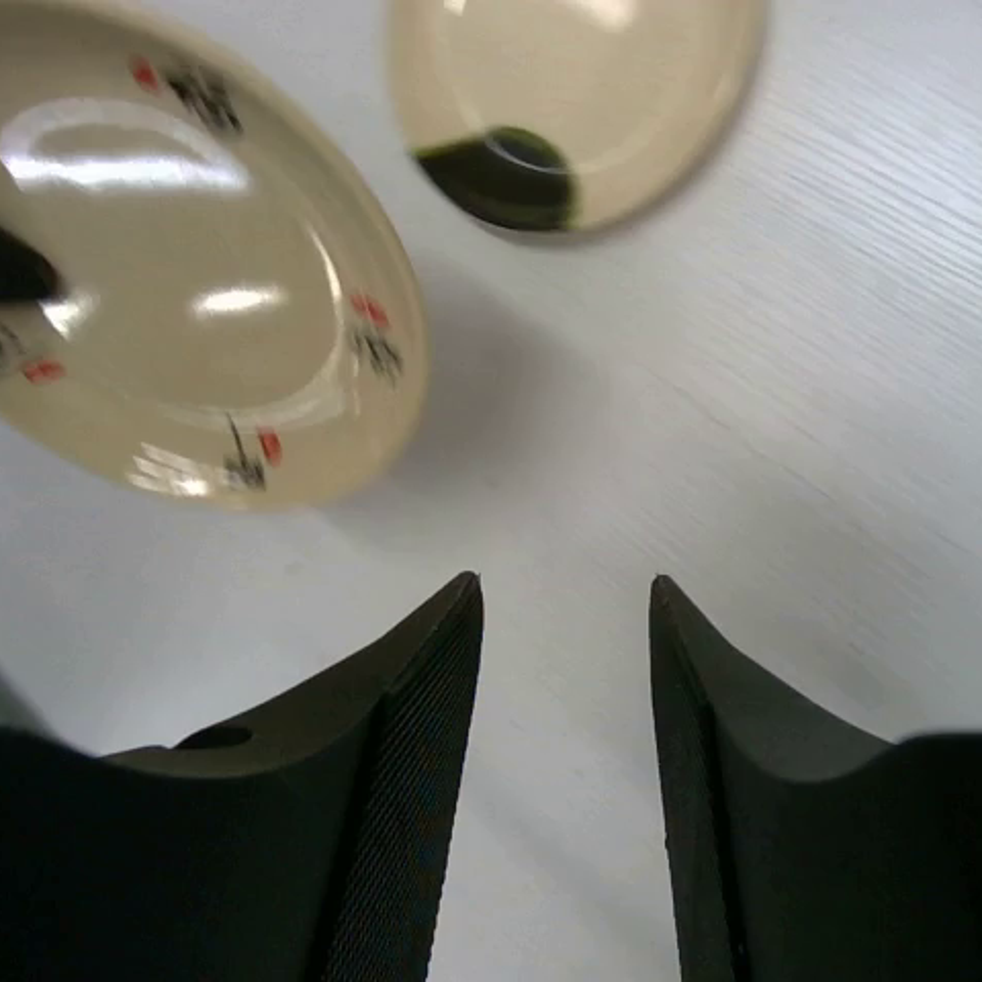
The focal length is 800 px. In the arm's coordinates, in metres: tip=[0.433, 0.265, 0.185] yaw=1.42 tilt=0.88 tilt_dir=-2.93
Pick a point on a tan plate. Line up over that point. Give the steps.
Tan plate: at (551, 113)
Where the gripper would land: (759, 513)
Gap right in the picture ≈ -0.083 m
Gap up in the picture ≈ 0.155 m
Picture right, in the arm's axes = (cos(yaw), sin(yaw)) = (cos(1.42), sin(1.42)) = (0.150, 0.989)
Picture up, in the arm's axes = (-sin(yaw), cos(yaw)) = (-0.989, 0.150)
Move = gap right × picture right + gap up × picture up = -0.083 × (0.150, 0.989) + 0.155 × (-0.989, 0.150) = (-0.166, -0.059) m
Goal = tip + move = (0.433, 0.265) + (-0.166, -0.059) = (0.267, 0.206) m
Distance to move = √((-0.166)² + (-0.059)²) = 0.176 m
Already lined up (within 0.02 m)? 0.176 ≥ 0.02, so no
